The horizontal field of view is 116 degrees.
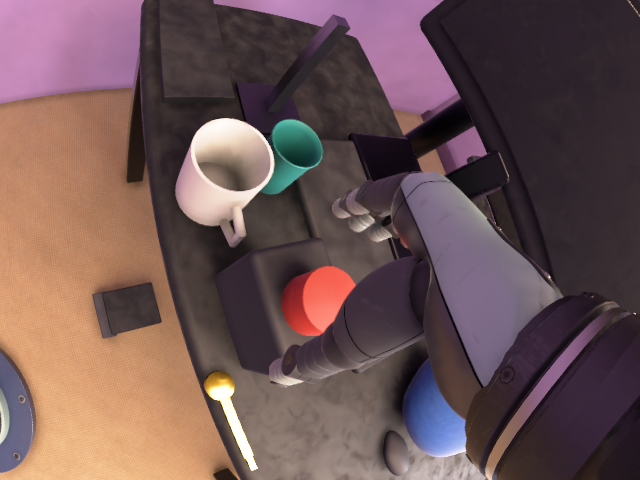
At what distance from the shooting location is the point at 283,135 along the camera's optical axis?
0.44 meters

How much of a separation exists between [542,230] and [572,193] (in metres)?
0.08

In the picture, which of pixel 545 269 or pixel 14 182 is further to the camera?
pixel 14 182

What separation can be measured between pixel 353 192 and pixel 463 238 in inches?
4.43

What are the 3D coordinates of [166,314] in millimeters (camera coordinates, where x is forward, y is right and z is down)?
(1004, -541, 263)

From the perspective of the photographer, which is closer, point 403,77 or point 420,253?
point 420,253

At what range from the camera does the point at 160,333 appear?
3.191 ft

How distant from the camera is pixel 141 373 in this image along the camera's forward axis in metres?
0.89

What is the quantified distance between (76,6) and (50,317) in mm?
1036

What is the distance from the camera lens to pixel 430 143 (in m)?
0.78

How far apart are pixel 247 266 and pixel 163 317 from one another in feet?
2.91

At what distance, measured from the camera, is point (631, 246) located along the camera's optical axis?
0.939 feet

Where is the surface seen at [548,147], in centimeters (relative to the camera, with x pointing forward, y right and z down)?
(36.8, 33.8, -13.7)

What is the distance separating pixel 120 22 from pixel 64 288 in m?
0.95

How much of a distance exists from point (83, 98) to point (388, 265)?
4.866 ft

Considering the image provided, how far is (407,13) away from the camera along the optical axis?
46.51 inches

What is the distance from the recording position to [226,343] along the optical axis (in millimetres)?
380

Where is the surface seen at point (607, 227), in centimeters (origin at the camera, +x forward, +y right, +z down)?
(31.4, 40.4, -1.8)

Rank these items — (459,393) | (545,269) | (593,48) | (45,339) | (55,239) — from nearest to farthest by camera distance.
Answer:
1. (459,393)
2. (593,48)
3. (545,269)
4. (45,339)
5. (55,239)

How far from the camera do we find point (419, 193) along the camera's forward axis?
0.387ft

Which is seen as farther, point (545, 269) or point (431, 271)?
point (545, 269)

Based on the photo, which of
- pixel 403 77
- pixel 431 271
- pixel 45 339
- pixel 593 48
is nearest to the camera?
pixel 431 271

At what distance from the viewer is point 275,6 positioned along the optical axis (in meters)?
0.99
